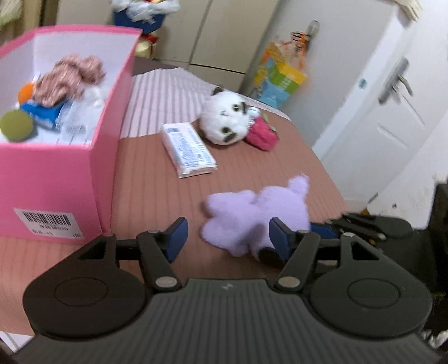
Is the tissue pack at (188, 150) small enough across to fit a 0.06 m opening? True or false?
True.
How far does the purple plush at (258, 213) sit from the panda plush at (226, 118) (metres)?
0.130 m.
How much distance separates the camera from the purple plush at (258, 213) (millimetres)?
175 mm.
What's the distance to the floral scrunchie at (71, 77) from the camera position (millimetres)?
164 mm.
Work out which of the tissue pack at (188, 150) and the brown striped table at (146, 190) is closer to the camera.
The brown striped table.
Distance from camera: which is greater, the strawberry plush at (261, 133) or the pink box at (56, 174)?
The strawberry plush.
